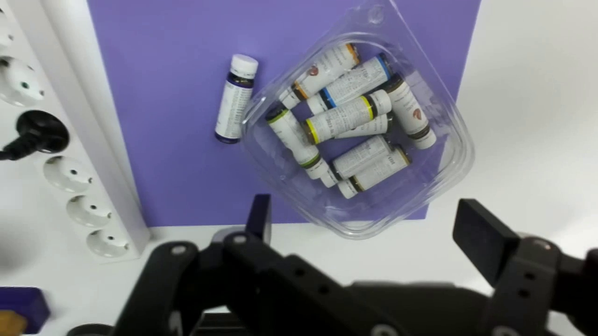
Q: In terms of distance to the camera, which is greater: the flat purple sheet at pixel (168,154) or the long white power strip?
A: The flat purple sheet
Q: Hey, how wide's the loose cylindrical white-capped vial?
A: About 0.9 in
Q: what depth is the loose cylindrical white-capped vial at
A: About 11.7 in
Q: How long is the loose cylindrical white-capped vial, measured along its longest visible side?
A: About 3.1 in
Q: Estimate how far the loose cylindrical white-capped vial at pixel (234,105) lies from the long white power strip at pixel (80,150) in the physical scene.
A: About 5.5 in
